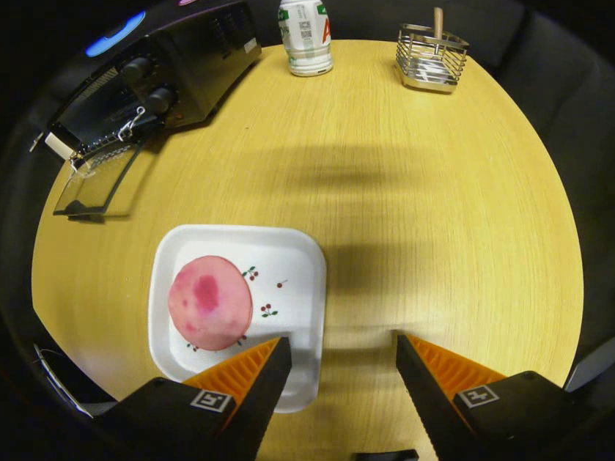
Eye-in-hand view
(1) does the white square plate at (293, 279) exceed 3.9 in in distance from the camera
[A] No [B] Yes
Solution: [B] Yes
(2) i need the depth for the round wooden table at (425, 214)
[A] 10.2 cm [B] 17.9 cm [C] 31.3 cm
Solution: [B] 17.9 cm
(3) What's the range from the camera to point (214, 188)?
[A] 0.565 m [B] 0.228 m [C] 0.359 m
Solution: [B] 0.228 m
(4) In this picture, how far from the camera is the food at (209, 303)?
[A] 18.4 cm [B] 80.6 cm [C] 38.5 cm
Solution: [A] 18.4 cm
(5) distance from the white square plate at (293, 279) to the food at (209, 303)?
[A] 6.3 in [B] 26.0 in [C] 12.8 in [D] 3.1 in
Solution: [D] 3.1 in
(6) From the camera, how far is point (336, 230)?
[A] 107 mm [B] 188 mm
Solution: [B] 188 mm
